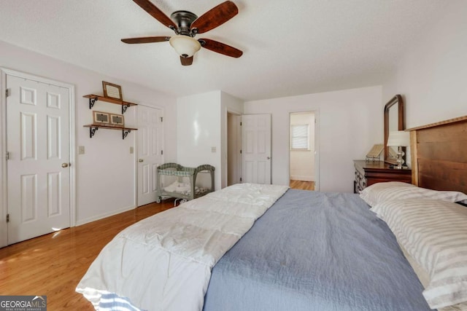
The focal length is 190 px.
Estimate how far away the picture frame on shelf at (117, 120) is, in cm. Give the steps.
Edges: (110, 120), (124, 120)
Actual size ≈ 23.3 cm
Size in pixels = 124 − 110 = 14 px
Depth = focal length × actual size / size in pixels = 190 × 23.3 / 14 = 316.2 cm
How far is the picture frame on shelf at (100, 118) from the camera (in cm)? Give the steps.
Edges: (92, 118), (109, 118)
Actual size ≈ 25.7 cm
Size in pixels = 109 − 92 = 17 px
Depth = focal length × actual size / size in pixels = 190 × 25.7 / 17 = 287.2 cm
